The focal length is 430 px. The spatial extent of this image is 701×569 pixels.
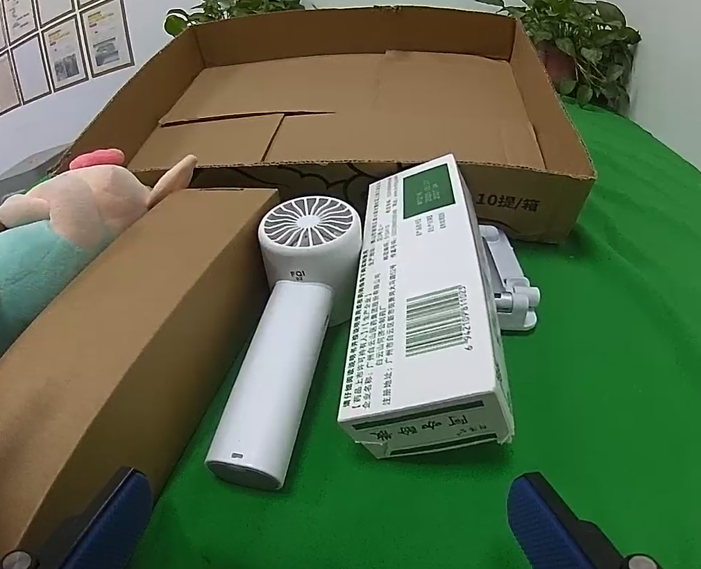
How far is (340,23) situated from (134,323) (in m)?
0.503

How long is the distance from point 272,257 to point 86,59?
5.747 ft

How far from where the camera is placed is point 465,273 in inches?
6.48

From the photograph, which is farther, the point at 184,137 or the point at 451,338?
the point at 184,137

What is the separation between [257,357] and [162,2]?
5.100ft

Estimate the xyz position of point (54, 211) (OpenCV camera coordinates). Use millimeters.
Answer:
(-156, -45, 186)

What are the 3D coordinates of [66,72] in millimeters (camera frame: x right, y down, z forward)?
(-1149, -941, 1331)

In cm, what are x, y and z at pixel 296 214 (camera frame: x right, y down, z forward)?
(-2.8, -3.7, 22.0)

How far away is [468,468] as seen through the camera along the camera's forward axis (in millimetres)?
164

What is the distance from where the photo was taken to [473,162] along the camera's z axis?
257mm

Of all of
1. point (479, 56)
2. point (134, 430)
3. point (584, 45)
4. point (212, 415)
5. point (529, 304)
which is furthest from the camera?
point (584, 45)

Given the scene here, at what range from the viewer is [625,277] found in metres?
0.277

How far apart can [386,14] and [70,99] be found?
1.601m

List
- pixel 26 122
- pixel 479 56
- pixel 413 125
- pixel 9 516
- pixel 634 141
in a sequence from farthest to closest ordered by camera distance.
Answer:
pixel 26 122 > pixel 634 141 > pixel 479 56 > pixel 413 125 > pixel 9 516

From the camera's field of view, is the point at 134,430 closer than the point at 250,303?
Yes

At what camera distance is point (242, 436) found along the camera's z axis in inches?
5.88

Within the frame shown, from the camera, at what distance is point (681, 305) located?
0.835 feet

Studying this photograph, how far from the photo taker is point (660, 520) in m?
0.134

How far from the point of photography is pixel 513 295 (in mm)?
222

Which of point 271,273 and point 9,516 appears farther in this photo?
point 271,273

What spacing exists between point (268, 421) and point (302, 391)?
2.1 centimetres

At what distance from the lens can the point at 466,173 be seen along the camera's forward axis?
26.5cm

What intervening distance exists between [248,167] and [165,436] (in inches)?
7.45
